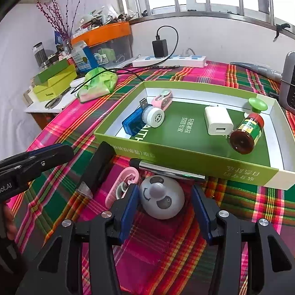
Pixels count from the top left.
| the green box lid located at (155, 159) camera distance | 145 mm |
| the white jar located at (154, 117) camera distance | 178 mm |
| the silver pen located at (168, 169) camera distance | 132 mm |
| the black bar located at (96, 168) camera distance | 138 mm |
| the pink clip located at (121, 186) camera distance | 128 mm |
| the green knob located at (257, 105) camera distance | 159 mm |
